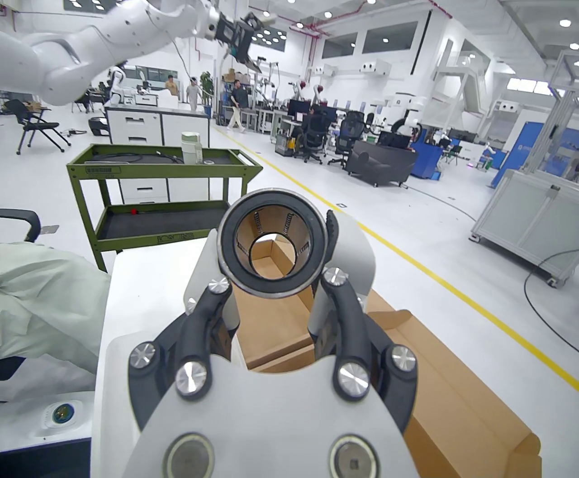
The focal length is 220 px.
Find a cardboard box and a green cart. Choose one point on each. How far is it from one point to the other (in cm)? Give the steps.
Cardboard box: pixel (461, 430), depth ≈ 33.1 cm
Green cart: pixel (125, 226), depth ≈ 105.4 cm
Gap across the image ≈ 114.2 cm
Depth gap = 105.4 - 33.1 = 72.3 cm
Distance = √(gap across the image² + depth gap²) = √(114.2² + 72.3²) = 135.2 cm
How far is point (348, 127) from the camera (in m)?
4.40
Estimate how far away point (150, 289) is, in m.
0.55
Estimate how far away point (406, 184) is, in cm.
452.9
